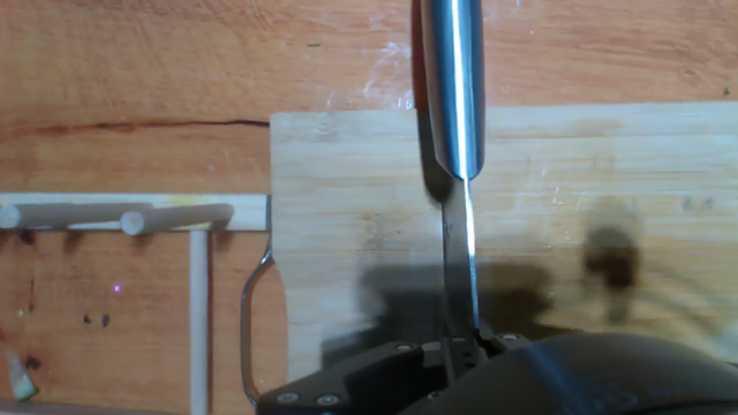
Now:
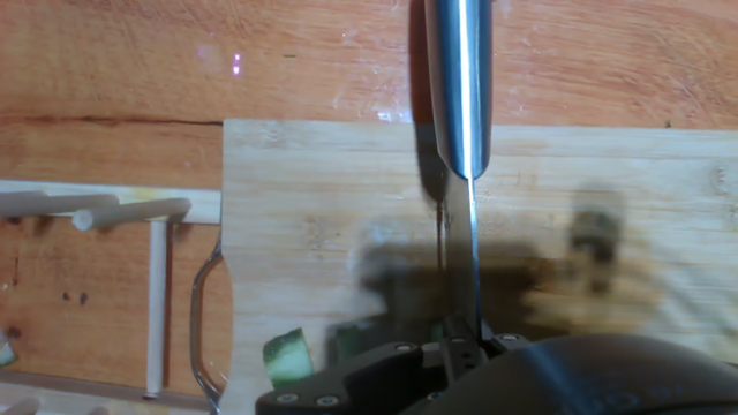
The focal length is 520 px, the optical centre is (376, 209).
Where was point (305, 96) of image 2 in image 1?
[333, 87]
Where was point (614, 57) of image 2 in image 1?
[662, 23]
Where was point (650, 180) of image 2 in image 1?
[716, 150]
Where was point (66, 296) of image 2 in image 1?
[87, 319]
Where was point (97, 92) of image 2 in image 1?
[111, 97]
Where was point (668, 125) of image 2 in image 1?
[726, 92]
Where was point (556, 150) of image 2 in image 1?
[611, 124]
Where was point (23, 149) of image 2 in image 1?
[34, 163]
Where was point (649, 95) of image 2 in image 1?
[703, 61]
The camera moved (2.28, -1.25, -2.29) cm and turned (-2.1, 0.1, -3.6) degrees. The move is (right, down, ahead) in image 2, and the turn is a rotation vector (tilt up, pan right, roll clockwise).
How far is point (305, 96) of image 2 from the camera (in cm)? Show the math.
Same point in image 1: (333, 87)
Lens distortion: small
With the camera's turn undone = (333, 87) rotated by (2.1, -0.1, 3.6) degrees = (340, 64)
Disparity in x = 340 - 305 = 35 px
Pixels from centre = 340 - 376 = -36 px
Depth = (focal length * move right - pixels from centre * move ahead) / disparity = (520 * 2.28 - (-36) * (-2.29)) / 35 = (1185.6 - 82.44) / 35 = 1103.16 / 35 = 31.5 cm
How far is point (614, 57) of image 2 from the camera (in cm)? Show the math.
Same point in image 1: (662, 23)
Lens distortion: small
With the camera's turn undone = (662, 23) rotated by (2.1, -0.1, 3.6) degrees = (676, 20)
Disparity in x = 676 - 614 = 62 px
Pixels from centre = 676 - 376 = 300 px
Depth = (focal length * move right - pixels from centre * move ahead) / disparity = (520 * 2.28 - 300 * (-2.29)) / 62 = (1185.6 - (-687)) / 62 = 1872.6 / 62 = 30.2 cm
